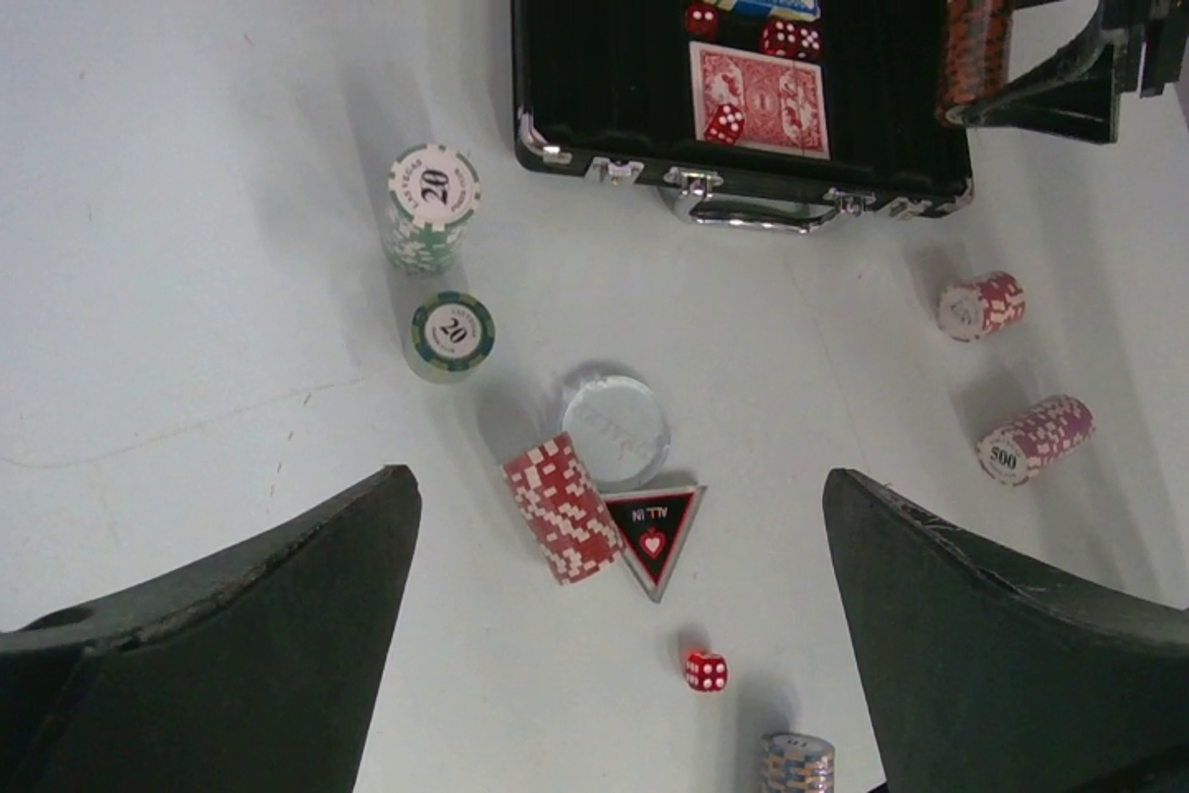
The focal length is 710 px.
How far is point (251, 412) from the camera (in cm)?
33.6
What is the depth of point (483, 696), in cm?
35.6
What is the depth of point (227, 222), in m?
0.342
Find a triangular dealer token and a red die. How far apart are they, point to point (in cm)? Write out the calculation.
Triangular dealer token: pixel (653, 512), depth: about 39.2 cm
Red die: pixel (705, 668), depth: about 38.2 cm
Gap in the image plane: about 8.7 cm
Depth gap = 39.2 - 38.2 = 1.0 cm
Total distance = sqrt(gap in the image plane^2 + depth gap^2) = sqrt(8.7^2 + 1.0^2) = 8.8 cm
